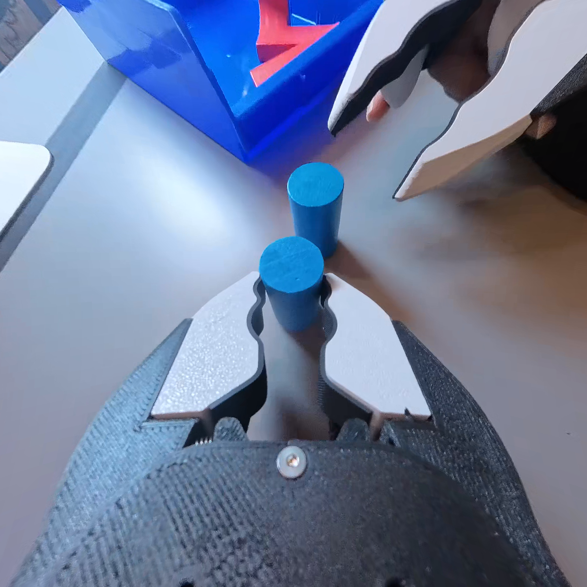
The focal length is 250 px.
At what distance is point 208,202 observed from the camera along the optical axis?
20.9 cm

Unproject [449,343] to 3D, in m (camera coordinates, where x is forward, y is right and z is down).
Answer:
(0.151, 0.095, 0.031)

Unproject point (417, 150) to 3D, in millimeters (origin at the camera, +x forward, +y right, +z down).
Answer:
(204, 103, -118)

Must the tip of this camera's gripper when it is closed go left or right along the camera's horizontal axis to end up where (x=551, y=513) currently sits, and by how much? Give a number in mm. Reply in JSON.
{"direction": "right", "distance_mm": 125}

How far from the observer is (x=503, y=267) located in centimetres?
16.3

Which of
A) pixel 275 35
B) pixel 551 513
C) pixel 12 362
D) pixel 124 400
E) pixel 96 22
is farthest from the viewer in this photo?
pixel 275 35

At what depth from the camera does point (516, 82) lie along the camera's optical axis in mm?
100

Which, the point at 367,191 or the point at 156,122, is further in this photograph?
the point at 156,122

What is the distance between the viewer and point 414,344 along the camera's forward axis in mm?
83

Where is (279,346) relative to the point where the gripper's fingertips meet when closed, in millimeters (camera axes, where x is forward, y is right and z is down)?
(17, -9, 43)

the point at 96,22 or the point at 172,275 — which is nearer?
the point at 172,275

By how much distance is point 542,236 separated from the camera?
16.7cm

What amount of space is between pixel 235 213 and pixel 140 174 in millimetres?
108

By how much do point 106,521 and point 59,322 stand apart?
20.2cm

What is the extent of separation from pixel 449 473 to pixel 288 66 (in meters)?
0.240

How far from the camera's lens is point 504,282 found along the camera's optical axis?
0.524 ft

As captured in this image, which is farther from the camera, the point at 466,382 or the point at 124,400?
the point at 466,382

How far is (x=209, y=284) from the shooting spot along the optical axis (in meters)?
0.182

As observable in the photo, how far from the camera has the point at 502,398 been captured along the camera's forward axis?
0.138 m

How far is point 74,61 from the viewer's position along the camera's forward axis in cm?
30.8

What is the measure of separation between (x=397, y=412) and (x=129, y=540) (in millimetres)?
59

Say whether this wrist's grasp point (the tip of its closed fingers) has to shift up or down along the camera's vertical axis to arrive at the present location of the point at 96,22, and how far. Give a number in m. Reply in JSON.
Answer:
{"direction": "up", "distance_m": 0.227}

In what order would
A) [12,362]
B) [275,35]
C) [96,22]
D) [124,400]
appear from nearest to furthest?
[124,400] → [12,362] → [96,22] → [275,35]

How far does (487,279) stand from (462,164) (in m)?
0.085

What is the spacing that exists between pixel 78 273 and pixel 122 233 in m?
0.046

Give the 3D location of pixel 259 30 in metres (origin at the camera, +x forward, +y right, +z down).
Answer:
(0.259, -0.035, -0.277)

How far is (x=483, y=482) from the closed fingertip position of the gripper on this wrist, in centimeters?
11.2
